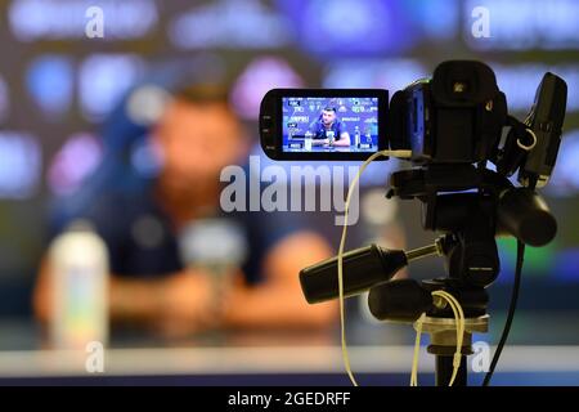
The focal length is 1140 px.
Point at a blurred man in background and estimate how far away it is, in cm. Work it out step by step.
Position in the image: (183, 205)
Endpoints: (152, 133), (245, 326)
Span in pixels = sqrt((245 - 152)^2 + (326 - 133)^2) = 214 px
Real span: about 40.1 cm
Distance = focal length * real span / span in pixels = 1140 * 40.1 / 214 = 213.6 cm
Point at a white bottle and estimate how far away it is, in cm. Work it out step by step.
Position in the image: (79, 289)
Endpoints: (79, 349), (80, 220)
Span in pixels = sqrt((80 - 79)^2 + (349 - 220)^2) = 129 px
Real span: about 24.1 cm
Distance = focal length * real span / span in pixels = 1140 * 24.1 / 129 = 213.0 cm
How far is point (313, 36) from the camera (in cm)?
212.9
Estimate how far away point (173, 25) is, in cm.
213.1
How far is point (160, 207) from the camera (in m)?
2.133
